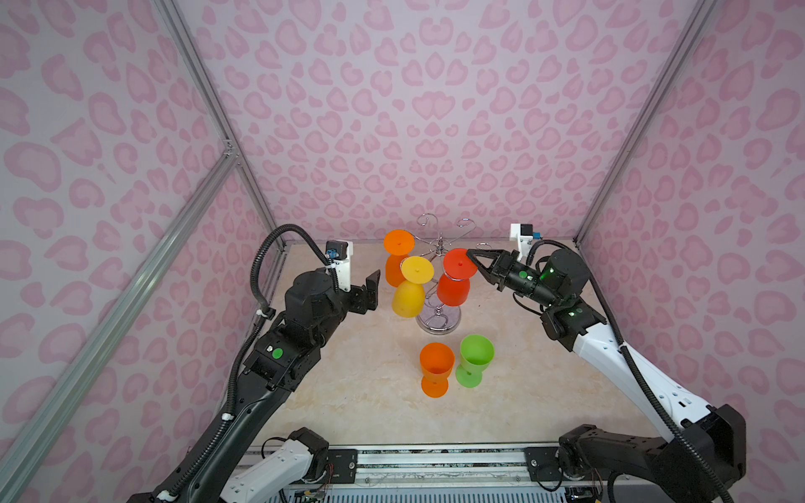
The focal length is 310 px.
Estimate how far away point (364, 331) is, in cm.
99.3
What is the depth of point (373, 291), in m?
0.59
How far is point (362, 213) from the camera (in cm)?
116.0
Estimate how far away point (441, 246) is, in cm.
76.7
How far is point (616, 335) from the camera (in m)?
0.52
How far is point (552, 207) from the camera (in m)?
1.15
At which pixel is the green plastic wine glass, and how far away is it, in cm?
(477, 351), 82.4 cm
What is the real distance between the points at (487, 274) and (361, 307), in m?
0.26
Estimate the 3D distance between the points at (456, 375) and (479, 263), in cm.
39.1
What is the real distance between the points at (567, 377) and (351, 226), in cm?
88.2
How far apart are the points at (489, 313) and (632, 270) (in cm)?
46.6
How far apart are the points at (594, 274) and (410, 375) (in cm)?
79.6
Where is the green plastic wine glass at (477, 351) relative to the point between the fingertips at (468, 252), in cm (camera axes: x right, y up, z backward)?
4.8, -25.2, -13.8
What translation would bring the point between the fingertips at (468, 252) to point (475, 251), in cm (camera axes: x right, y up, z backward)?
1.5, 0.1, 0.9
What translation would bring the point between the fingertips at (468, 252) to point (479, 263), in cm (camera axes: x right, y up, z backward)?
1.9, -2.5, 2.4
